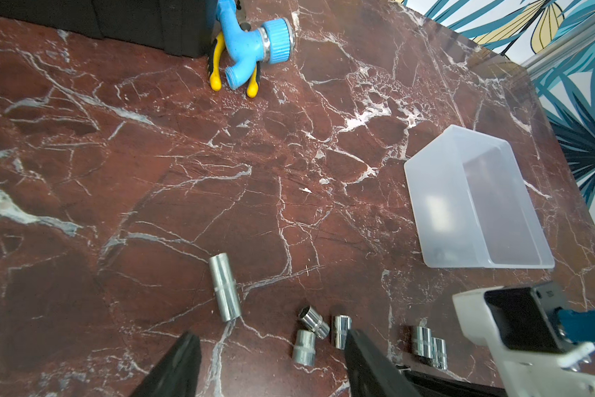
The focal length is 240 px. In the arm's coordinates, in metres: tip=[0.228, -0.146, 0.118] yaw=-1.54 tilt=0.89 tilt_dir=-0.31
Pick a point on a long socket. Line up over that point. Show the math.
Long socket: at (225, 288)
Going straight down, the gripper lands at: (224, 321)
Offset right in the picture ≈ -0.001 m
Offset up in the picture ≈ 0.022 m
Picture right, in the arm's axes = (cos(yaw), sin(yaw)) = (cos(-1.54), sin(-1.54)) = (0.031, -1.000)
Picture up, in the arm's axes = (-sin(yaw), cos(yaw)) = (1.000, 0.031)
Move = offset right * picture right + offset up * picture up = -0.001 * (0.031, -1.000) + 0.022 * (1.000, 0.031) = (0.022, 0.002) m
New position = tip + move = (0.228, -0.146) + (0.022, 0.002) = (0.250, -0.144) m
Distance to move = sqrt(0.022^2 + 0.002^2) = 0.022 m
Already lined up (within 0.02 m)? 0.022 >= 0.02, so no
